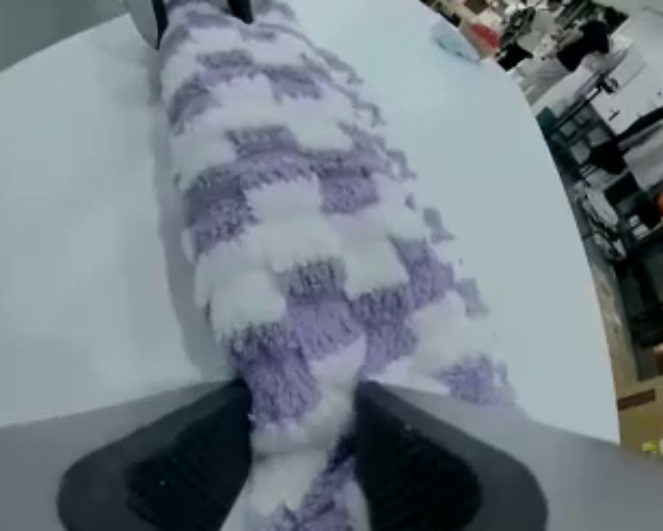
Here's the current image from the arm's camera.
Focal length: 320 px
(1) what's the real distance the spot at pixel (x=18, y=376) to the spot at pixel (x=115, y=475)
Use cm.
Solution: 9.2 cm
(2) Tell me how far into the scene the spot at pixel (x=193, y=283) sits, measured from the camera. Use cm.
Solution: 14.4 cm
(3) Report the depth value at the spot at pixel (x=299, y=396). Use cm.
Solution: 11.1 cm
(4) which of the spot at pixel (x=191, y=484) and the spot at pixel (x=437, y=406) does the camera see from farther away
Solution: the spot at pixel (x=437, y=406)
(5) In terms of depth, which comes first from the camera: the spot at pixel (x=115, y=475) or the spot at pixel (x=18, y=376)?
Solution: the spot at pixel (x=115, y=475)
